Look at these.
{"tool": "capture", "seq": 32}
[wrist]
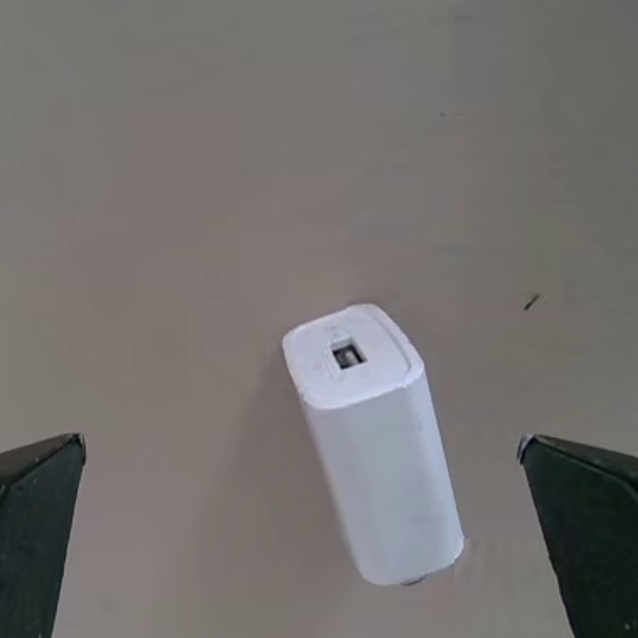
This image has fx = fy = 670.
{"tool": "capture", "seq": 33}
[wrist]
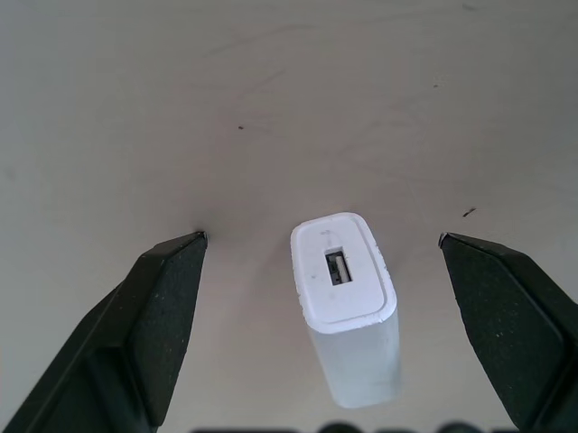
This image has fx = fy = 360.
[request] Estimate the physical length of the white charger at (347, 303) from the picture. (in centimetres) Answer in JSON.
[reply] {"result_cm": 5.6}
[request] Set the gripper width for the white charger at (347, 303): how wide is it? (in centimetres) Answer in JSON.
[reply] {"result_cm": 2.3}
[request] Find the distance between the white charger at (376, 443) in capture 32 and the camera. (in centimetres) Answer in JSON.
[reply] {"result_cm": 12.0}
